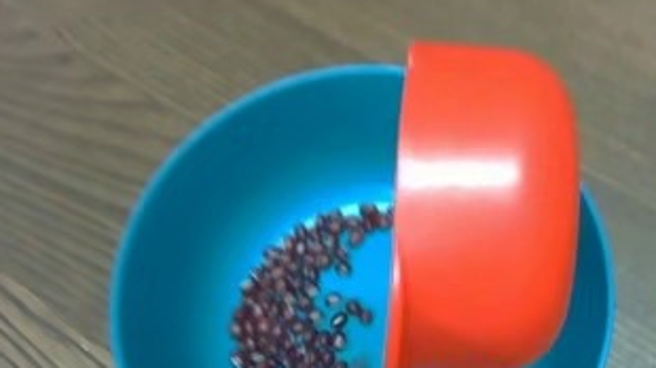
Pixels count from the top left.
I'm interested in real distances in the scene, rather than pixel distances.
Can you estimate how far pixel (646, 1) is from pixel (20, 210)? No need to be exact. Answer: ~37 centimeters
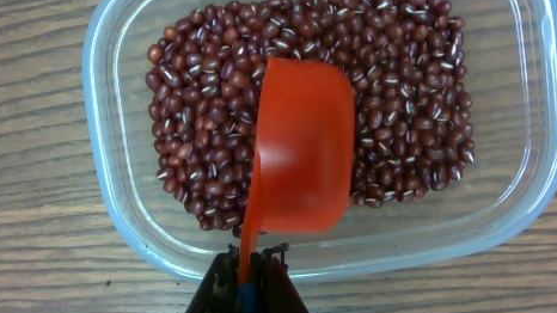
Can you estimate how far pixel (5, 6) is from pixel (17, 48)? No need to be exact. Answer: ~2 centimeters
